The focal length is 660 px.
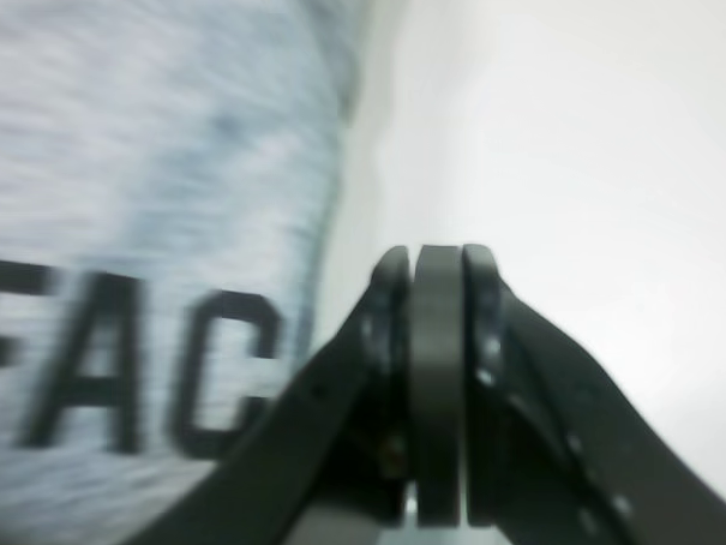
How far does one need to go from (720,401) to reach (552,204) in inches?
2.47

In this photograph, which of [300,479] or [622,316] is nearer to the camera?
[300,479]

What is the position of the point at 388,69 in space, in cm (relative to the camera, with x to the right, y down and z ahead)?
(0.8, -5.2, 17.5)

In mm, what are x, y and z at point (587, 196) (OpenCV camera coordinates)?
(56, -19, 158)

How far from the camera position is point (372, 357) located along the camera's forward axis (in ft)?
0.295

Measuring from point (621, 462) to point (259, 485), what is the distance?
1.47 inches

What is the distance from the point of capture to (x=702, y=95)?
0.516ft

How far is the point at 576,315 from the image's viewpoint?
0.503ft

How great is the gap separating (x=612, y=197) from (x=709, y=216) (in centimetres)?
2.4

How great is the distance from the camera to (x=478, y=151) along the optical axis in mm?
166

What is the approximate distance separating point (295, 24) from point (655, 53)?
90 millimetres

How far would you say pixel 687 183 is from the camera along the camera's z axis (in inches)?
6.05

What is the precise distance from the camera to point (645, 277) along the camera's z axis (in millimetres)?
151

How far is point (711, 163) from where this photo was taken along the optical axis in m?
0.153

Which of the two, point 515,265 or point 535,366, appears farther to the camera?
point 515,265

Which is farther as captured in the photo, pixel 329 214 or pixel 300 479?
pixel 329 214

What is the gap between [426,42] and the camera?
6.88 inches
